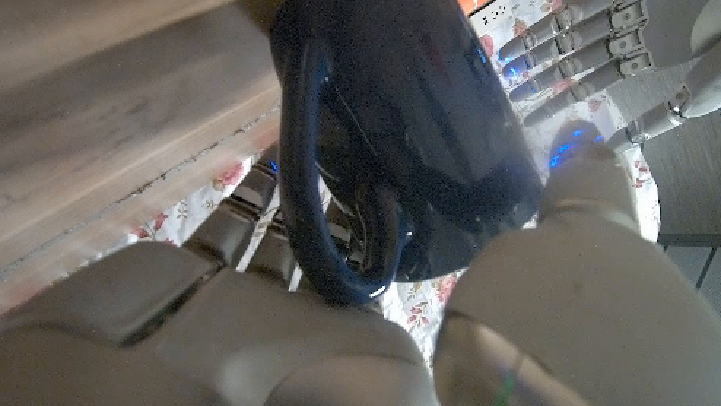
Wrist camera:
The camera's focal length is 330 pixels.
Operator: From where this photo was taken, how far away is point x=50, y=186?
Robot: From the lens, point x=50, y=186 is about 13.3 centimeters away.
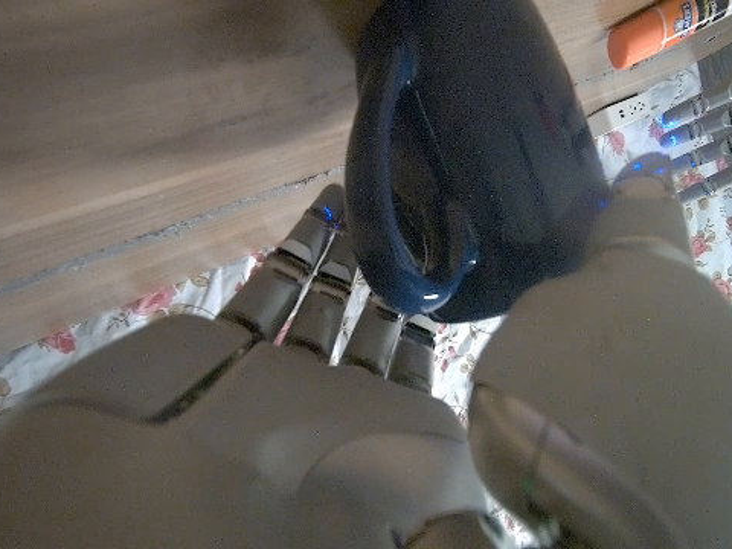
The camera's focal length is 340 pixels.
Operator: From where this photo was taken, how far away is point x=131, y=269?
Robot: From the lens, point x=131, y=269 is about 31.6 centimeters away.
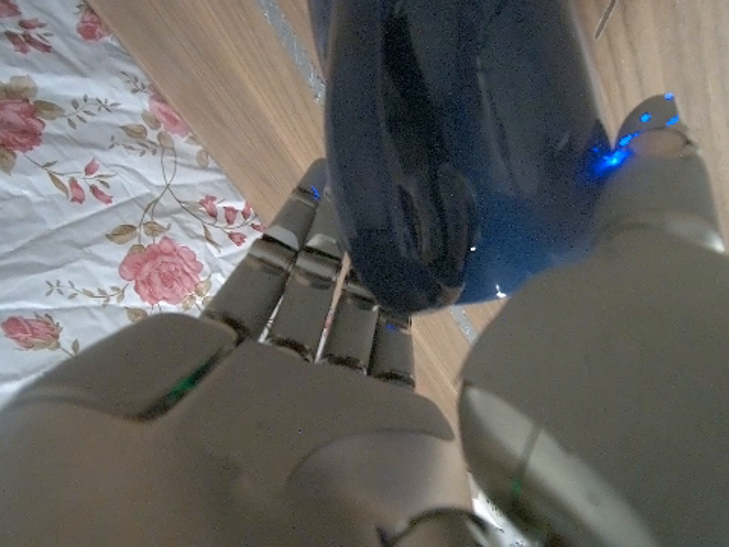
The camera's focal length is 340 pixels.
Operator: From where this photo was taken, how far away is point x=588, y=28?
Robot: From the lens, point x=588, y=28 is about 16.4 centimeters away.
